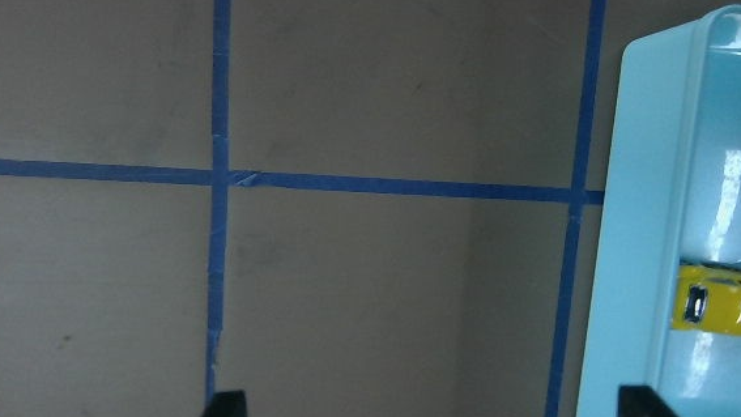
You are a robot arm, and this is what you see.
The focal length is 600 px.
<question>How much farther forward along the gripper's axis is the car than the fingertips? (in inches)</question>
<answer>9.1</answer>
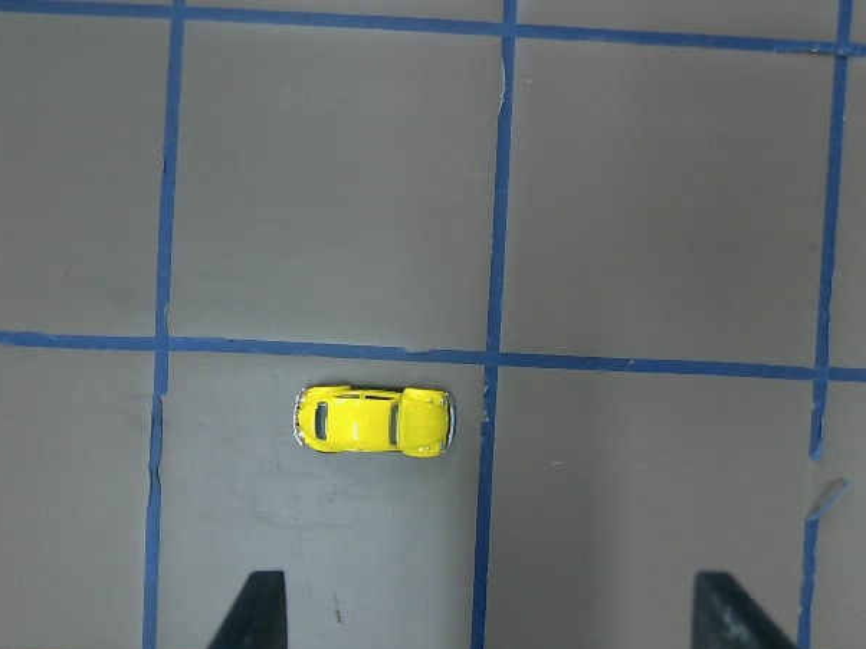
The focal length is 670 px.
<question>How much farther forward along the gripper's axis is the car than the fingertips? (in inches)</question>
<answer>11.8</answer>
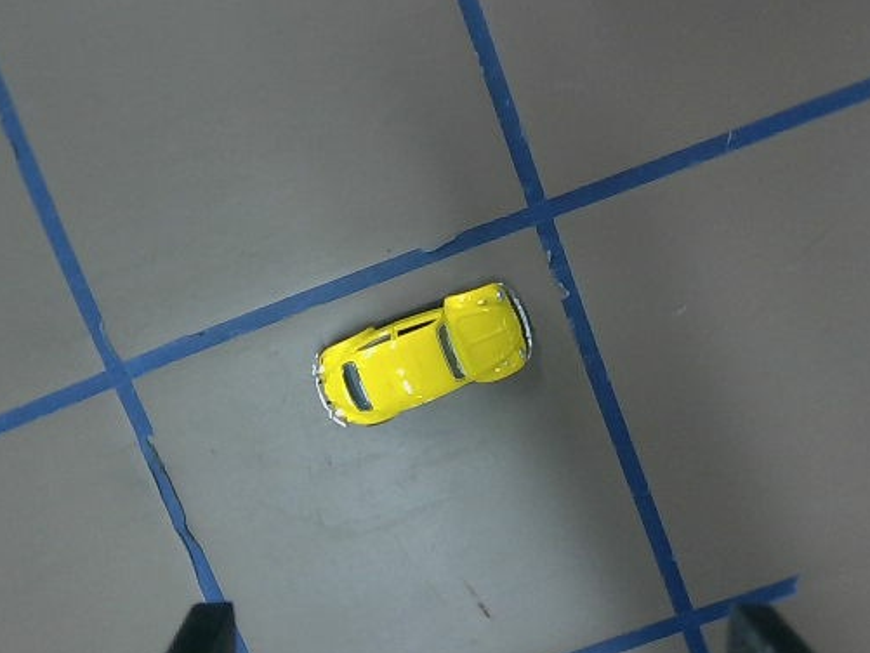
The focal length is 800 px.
<question>How much farther forward along the gripper's axis is the car than the fingertips? (in inches)</question>
<answer>8.4</answer>
